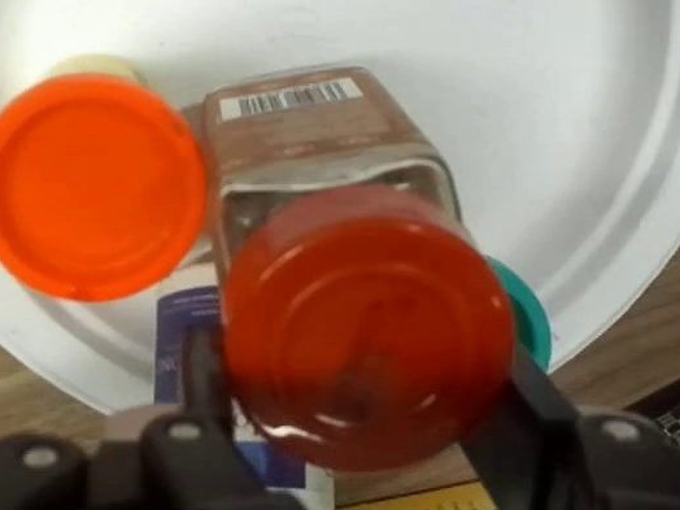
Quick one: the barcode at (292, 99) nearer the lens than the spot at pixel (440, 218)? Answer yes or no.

no

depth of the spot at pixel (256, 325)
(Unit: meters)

about 0.15 m

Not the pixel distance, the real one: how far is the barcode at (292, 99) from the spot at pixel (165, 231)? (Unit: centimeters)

about 5 cm

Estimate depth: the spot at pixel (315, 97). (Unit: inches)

about 8 in

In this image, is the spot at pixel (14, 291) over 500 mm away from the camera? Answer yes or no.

no

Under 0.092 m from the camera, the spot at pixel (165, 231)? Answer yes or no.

no

